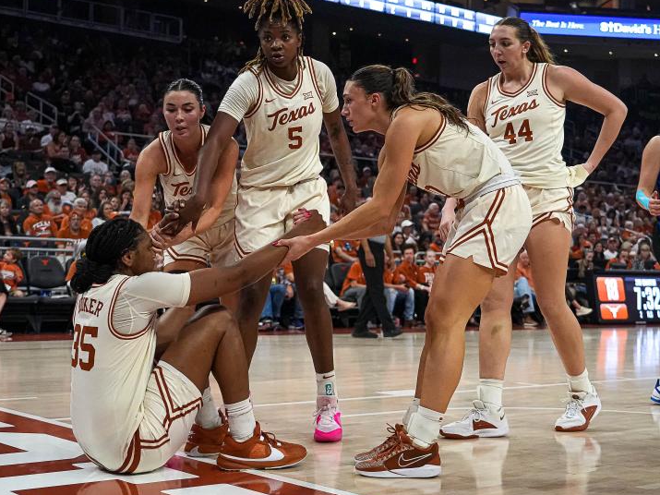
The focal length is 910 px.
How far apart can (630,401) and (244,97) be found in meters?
3.30

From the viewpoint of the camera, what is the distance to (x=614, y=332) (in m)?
13.7

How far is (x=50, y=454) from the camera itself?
3.82 m

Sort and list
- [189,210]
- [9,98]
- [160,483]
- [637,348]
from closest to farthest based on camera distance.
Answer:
1. [160,483]
2. [189,210]
3. [637,348]
4. [9,98]

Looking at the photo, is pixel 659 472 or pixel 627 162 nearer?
pixel 659 472

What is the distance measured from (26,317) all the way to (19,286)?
389 millimetres

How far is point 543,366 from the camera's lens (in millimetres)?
8132

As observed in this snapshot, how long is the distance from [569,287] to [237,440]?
12.4m

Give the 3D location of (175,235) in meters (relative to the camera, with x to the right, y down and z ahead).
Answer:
(-0.66, -0.05, 3.90)

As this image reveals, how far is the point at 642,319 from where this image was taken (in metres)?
16.1

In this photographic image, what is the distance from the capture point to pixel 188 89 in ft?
14.0

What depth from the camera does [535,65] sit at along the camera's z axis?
4827mm

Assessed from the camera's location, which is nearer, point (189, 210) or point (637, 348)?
point (189, 210)

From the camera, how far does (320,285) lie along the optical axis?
14.4 feet

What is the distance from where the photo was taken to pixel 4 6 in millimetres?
20542

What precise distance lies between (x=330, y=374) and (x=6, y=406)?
2048 millimetres

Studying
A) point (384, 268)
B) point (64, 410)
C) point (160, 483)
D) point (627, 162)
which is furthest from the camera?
point (627, 162)

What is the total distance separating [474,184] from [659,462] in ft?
4.51

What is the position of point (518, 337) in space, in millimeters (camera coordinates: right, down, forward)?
(2547, 1217, 12340)

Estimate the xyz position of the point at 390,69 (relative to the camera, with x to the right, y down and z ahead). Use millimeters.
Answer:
(249, -737, 3776)

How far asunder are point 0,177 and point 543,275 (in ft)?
36.5

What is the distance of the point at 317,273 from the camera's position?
4.39m
